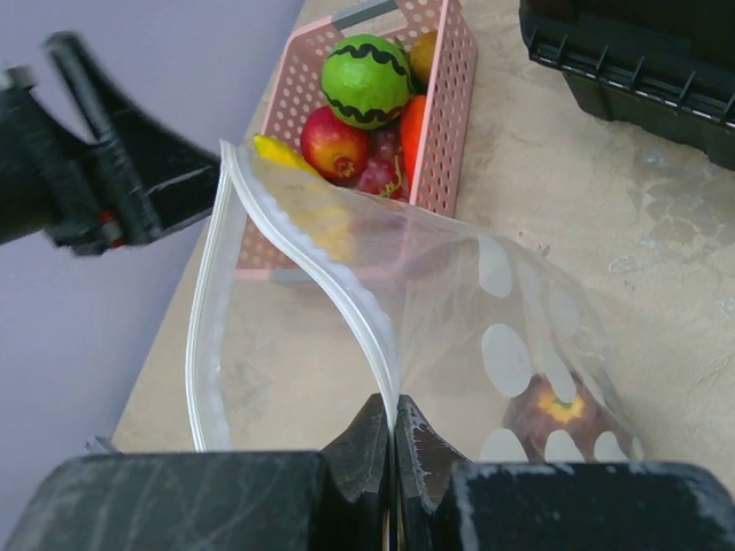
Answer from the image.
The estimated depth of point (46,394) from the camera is 628 millimetres.
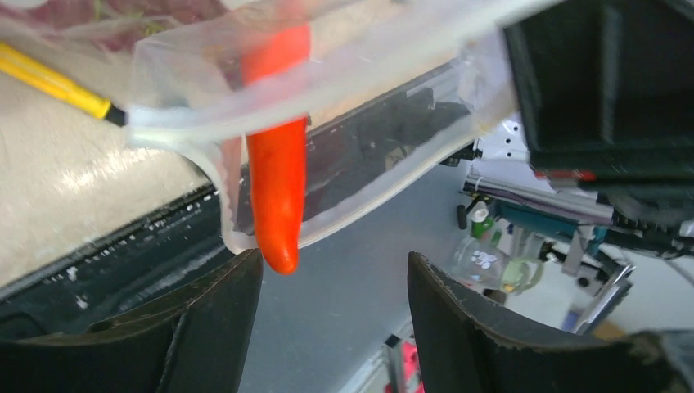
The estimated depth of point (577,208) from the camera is 700 millimetres.
